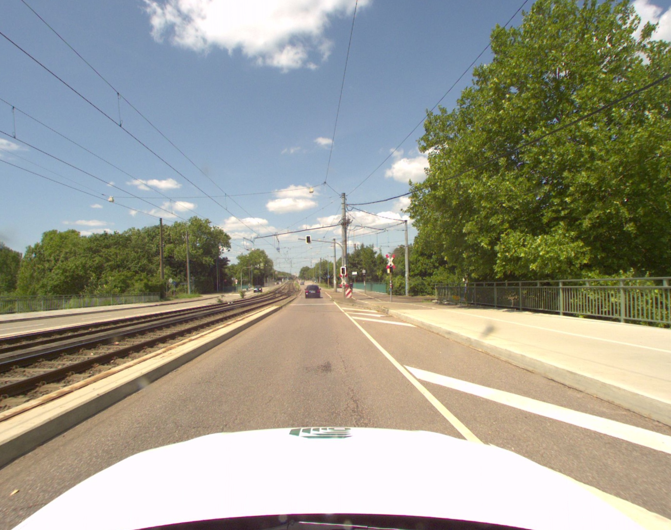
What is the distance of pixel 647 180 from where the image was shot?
14.2m

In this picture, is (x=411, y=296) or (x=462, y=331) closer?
(x=462, y=331)

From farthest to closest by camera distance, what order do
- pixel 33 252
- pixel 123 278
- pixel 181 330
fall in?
pixel 33 252
pixel 123 278
pixel 181 330

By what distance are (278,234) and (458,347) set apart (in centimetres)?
3467

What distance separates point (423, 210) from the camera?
2076 centimetres

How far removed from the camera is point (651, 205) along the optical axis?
46.9 ft

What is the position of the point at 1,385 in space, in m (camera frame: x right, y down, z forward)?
(-5.12, 1.83, 5.38)

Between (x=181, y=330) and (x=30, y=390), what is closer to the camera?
(x=30, y=390)

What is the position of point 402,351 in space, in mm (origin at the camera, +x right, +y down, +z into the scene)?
(1513, 1984, 8727)

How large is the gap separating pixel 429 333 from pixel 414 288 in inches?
1176

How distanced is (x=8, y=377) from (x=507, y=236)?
14.8 m

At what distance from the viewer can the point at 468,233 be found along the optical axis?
61.2ft

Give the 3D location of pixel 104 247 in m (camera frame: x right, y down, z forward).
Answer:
(-33.69, -2.50, 52.88)

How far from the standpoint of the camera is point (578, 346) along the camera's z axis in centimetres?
745

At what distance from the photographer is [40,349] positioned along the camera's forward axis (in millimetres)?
7965

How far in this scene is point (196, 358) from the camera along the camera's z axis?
7938mm

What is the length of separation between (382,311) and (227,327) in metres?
11.8

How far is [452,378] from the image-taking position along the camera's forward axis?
20.3ft

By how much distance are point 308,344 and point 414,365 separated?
3.42 meters

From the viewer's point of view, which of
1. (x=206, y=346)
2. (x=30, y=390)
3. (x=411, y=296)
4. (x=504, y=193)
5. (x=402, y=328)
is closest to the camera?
(x=30, y=390)

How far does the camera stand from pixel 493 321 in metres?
12.1

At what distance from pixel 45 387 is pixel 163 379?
1.61 meters

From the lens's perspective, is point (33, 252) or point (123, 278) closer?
point (123, 278)
